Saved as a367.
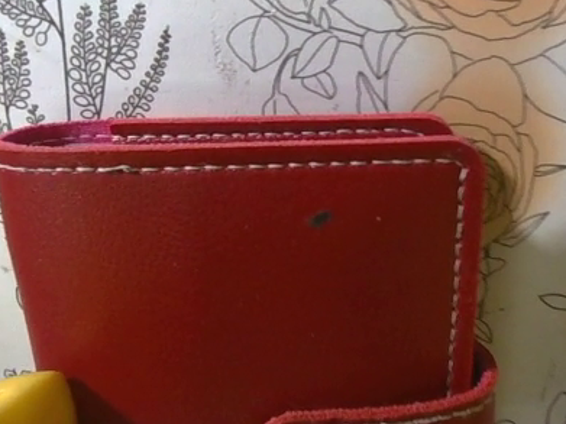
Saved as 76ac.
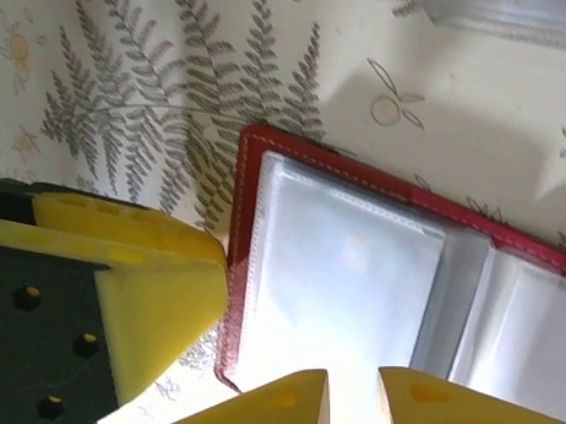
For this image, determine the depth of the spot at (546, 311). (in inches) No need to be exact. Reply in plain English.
The spot at (546, 311) sits 5 in from the camera.
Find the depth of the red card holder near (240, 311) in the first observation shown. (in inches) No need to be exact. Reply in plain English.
From the lens, the red card holder near (240, 311) in the first observation shown is about 3 in away.
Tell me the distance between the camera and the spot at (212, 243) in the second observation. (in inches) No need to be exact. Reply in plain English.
The distance between the lens and the spot at (212, 243) in the second observation is 8 in.
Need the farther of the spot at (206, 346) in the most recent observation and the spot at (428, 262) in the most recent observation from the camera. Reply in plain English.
Of the spot at (206, 346) in the most recent observation and the spot at (428, 262) in the most recent observation, the more remote from the camera is the spot at (206, 346) in the most recent observation.
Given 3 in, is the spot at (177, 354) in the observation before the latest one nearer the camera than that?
no
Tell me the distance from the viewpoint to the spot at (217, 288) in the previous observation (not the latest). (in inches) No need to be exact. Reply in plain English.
The camera is separated from the spot at (217, 288) in the previous observation (not the latest) by 3 in.
